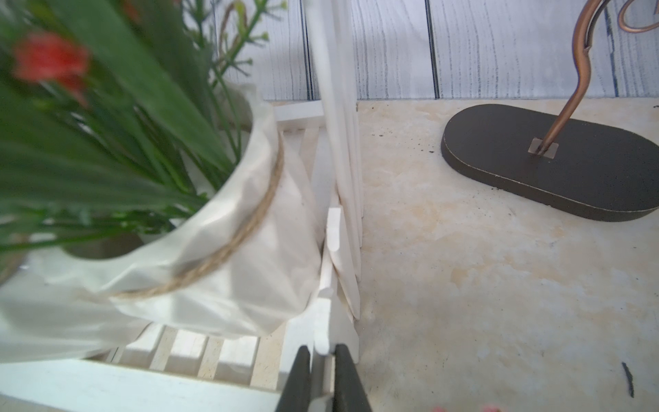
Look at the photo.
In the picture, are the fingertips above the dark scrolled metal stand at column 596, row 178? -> No.
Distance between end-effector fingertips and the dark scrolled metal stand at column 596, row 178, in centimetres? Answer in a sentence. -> The dark scrolled metal stand at column 596, row 178 sits 31.5 cm from the gripper's fingertips.
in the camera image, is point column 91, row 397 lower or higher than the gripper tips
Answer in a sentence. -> Point column 91, row 397 is lower in the camera image.
